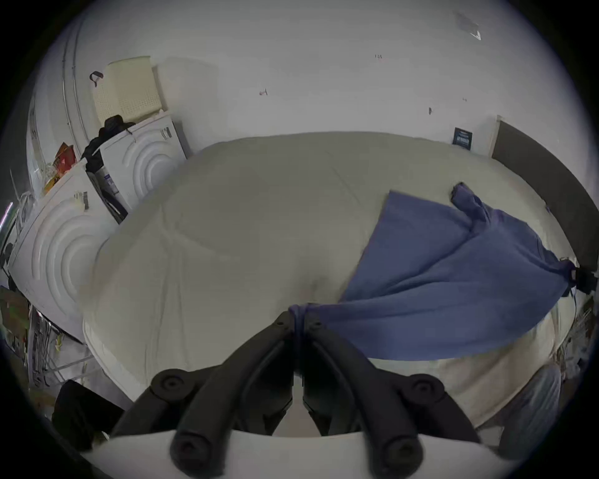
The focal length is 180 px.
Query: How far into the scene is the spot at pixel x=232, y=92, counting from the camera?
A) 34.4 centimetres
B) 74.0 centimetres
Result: B
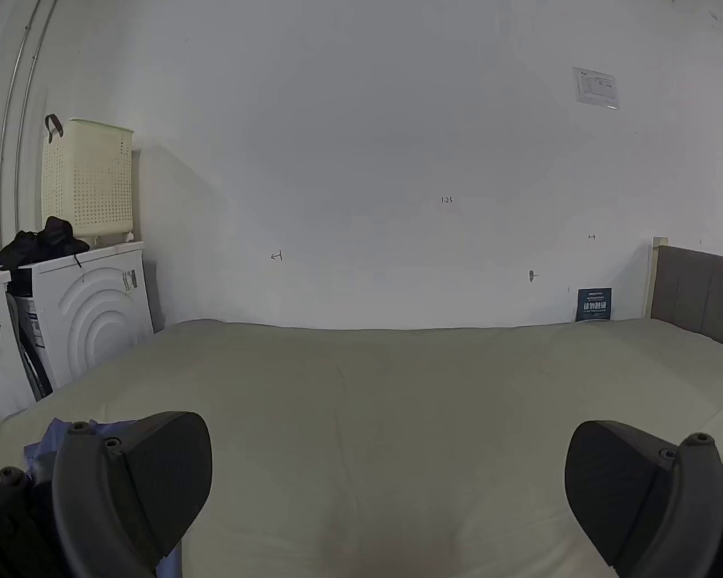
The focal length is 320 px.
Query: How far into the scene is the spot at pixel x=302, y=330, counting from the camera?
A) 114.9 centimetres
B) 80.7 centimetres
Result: A
